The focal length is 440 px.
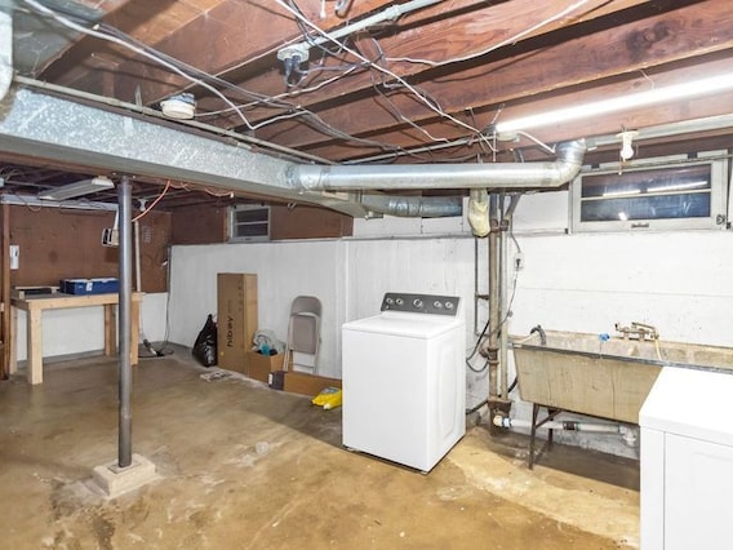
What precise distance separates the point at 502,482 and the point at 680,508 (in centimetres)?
173

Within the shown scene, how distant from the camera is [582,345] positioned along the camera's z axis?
126 inches

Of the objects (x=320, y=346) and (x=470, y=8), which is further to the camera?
(x=320, y=346)

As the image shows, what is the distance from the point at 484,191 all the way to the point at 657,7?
5.76 ft

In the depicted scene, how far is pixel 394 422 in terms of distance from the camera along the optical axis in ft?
9.89

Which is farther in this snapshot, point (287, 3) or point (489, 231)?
point (489, 231)

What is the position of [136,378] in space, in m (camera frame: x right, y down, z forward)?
(-2.61, 1.18, 5.01)

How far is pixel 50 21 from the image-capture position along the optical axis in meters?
1.27

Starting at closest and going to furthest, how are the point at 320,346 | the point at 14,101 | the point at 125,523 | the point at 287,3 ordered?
the point at 287,3
the point at 14,101
the point at 125,523
the point at 320,346

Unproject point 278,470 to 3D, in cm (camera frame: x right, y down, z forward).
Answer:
(-59, 131, 295)

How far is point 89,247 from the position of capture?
232 inches

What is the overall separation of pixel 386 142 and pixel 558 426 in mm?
2262

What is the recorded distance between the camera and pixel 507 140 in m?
2.45

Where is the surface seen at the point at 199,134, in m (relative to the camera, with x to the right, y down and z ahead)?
(-0.84, -0.71, 2.24)

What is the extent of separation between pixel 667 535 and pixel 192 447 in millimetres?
3035

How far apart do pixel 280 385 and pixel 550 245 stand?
2.97 m

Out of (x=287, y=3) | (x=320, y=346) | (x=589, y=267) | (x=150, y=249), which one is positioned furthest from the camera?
(x=150, y=249)

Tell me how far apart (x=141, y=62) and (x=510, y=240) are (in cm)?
278

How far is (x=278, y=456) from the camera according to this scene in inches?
124

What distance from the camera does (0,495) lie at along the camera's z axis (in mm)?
2653

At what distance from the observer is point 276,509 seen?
2.52 metres

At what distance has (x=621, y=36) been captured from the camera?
1.56m

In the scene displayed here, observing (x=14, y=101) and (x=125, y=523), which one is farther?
(x=125, y=523)
